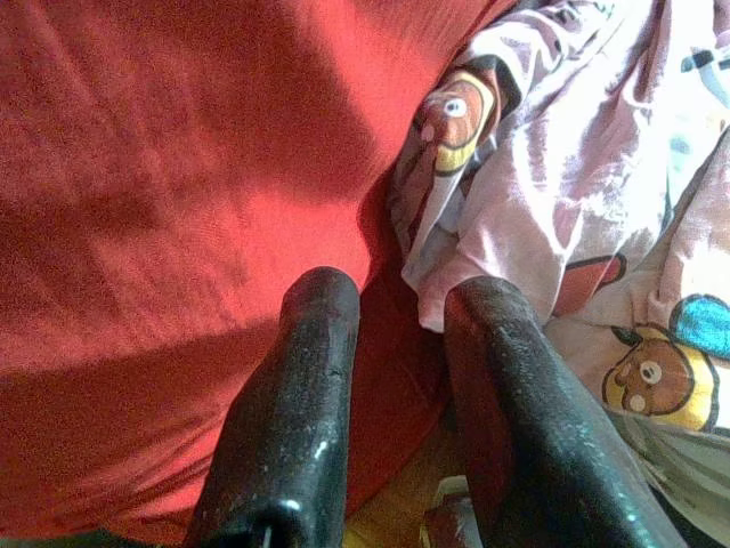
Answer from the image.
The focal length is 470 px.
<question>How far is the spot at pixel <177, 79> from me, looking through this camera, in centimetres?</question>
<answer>Approximately 9.1 cm.</answer>
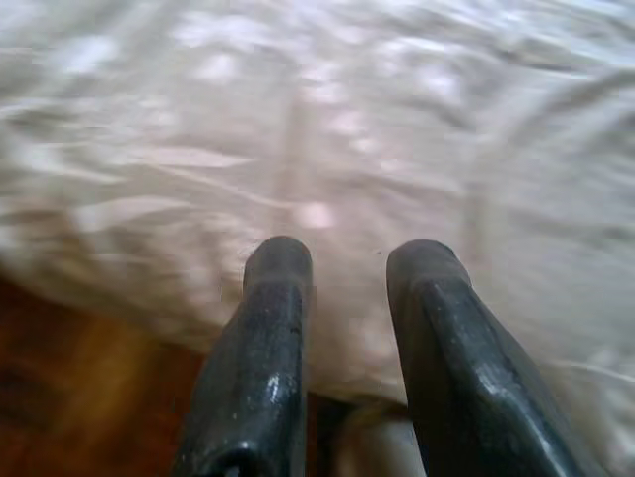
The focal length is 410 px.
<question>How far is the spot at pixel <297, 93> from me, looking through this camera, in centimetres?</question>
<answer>Approximately 30.7 cm.</answer>
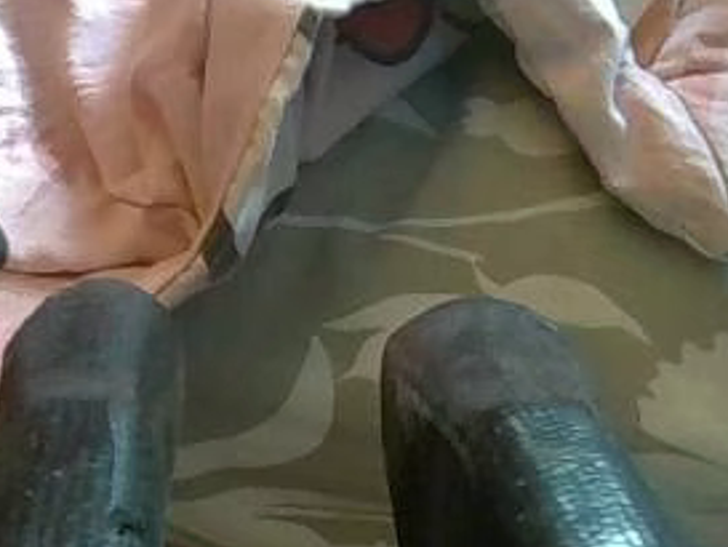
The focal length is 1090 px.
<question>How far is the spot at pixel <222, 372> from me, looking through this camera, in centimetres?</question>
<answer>Approximately 33.9 cm.</answer>
